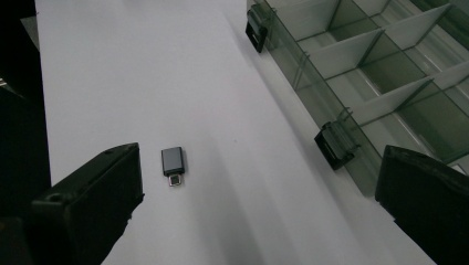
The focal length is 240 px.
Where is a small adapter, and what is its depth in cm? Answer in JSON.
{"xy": [172, 155], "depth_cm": 16.9}
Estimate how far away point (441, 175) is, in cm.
6.5
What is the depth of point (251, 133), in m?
0.184
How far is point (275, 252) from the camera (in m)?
0.148
